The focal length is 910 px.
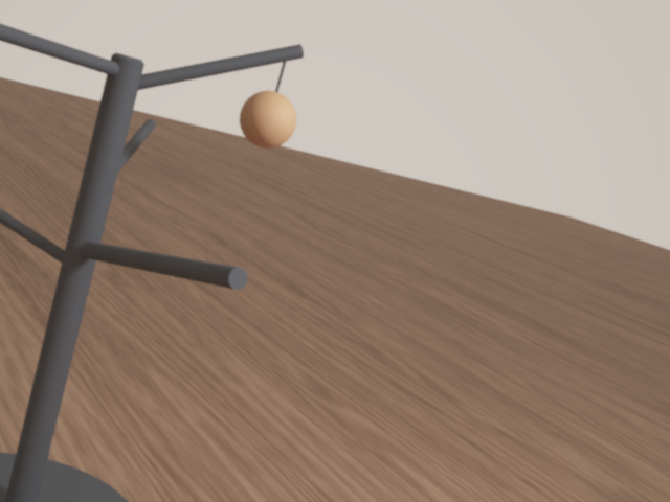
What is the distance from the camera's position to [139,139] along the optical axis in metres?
0.600

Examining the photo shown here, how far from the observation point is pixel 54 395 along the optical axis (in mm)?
521

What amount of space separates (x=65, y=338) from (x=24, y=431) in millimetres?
62

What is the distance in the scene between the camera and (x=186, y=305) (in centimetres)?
116.7

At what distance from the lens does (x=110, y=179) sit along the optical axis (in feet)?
1.650

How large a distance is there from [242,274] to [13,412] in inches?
15.24

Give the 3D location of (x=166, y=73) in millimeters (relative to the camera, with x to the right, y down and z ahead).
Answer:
(-93, -99, 504)

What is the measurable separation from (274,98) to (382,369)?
66.4 cm

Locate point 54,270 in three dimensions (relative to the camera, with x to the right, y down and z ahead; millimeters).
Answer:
(-357, 25, 1152)

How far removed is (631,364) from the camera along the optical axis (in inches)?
65.09

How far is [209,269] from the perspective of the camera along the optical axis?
404 mm

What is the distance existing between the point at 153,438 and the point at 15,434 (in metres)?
0.112

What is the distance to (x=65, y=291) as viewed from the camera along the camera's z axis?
0.509 meters

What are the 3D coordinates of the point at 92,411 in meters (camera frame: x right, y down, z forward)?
(-0.200, 0.133, 0.747)

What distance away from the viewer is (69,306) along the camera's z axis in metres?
0.511

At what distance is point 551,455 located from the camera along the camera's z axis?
3.253ft
